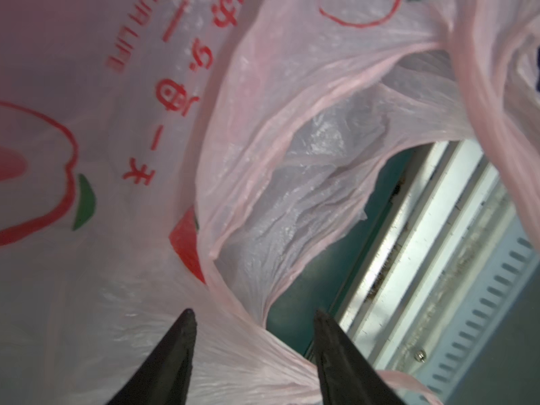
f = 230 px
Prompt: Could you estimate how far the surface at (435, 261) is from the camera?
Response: 192 mm.

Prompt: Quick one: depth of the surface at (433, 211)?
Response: 183 mm.

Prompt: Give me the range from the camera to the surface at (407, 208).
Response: 181 mm.

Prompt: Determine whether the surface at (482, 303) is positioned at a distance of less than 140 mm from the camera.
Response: No.

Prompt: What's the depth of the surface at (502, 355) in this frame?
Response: 219 mm.

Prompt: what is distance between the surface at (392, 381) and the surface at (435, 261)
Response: 99 mm.

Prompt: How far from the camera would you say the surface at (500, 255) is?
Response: 196 mm.

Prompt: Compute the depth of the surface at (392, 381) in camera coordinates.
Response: 196 mm.

